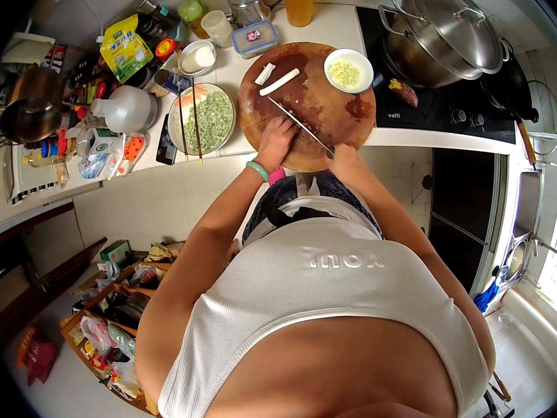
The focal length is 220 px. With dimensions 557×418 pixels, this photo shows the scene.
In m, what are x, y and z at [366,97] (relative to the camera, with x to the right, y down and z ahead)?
(0.232, -0.300, 0.484)

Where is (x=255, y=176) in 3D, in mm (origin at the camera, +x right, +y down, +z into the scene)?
(-51, -72, 469)

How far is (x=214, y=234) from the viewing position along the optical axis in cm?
36.5

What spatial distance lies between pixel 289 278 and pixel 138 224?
1778mm

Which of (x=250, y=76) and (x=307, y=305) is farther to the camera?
(x=250, y=76)

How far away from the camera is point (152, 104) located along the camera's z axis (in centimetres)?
53.4

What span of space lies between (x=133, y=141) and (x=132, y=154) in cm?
5.3

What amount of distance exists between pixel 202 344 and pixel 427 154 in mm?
1754

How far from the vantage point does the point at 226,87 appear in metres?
0.58

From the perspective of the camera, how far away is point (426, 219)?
4.730 feet

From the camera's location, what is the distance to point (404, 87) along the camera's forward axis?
0.45 m

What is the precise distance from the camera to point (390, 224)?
0.36m

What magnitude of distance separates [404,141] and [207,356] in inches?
27.10

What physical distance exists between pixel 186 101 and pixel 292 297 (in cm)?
59.4

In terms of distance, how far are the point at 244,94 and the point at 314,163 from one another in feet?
0.88

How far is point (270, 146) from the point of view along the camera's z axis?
475 mm

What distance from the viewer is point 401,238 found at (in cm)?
34.3

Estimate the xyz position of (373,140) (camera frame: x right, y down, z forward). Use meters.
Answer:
(0.271, -0.199, 0.554)

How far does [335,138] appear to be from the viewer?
0.53 m
